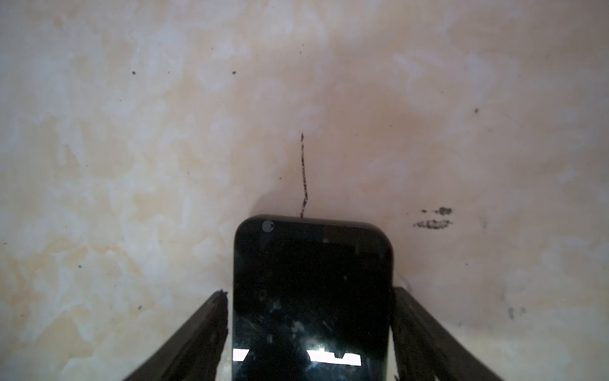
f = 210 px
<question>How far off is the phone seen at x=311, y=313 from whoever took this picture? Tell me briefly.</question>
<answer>Roughly 9.2 cm.</answer>
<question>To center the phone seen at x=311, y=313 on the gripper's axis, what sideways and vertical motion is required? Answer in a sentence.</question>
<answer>Go 0.2 cm to the right and 0.0 cm down.</answer>
